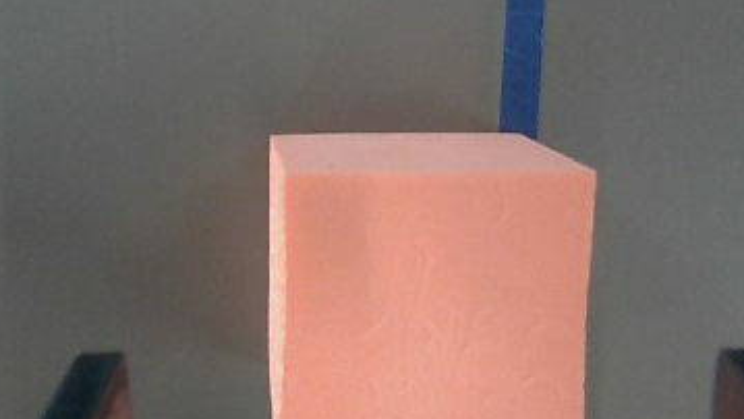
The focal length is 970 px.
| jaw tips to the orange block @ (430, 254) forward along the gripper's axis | 0.025 metres. |
